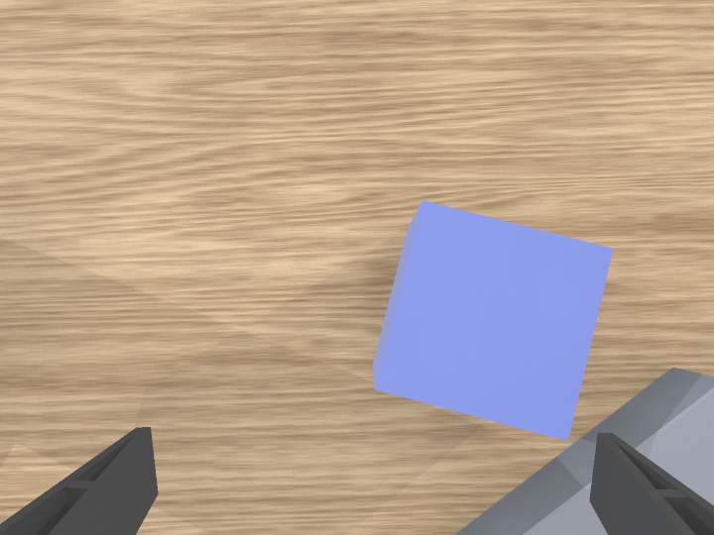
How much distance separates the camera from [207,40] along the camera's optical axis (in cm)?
20.9

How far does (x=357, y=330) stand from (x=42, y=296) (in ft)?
0.405

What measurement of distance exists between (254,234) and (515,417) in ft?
0.381

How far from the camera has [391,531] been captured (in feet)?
0.641

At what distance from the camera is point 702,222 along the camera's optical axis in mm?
200

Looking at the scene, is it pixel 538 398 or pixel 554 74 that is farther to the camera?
pixel 554 74

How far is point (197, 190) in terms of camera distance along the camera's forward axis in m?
0.205

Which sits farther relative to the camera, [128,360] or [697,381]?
[128,360]

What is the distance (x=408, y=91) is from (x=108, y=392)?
0.165 meters

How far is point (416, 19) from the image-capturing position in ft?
0.681

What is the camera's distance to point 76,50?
8.25 inches

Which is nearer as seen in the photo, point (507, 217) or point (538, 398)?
point (538, 398)

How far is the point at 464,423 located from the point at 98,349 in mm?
143

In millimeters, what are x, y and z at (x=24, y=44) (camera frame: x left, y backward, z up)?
(134, -210, 90)

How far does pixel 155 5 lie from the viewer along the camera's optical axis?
210mm

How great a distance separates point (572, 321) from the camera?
0.475ft

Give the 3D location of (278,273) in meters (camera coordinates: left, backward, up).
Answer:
(0.031, -0.202, -0.002)
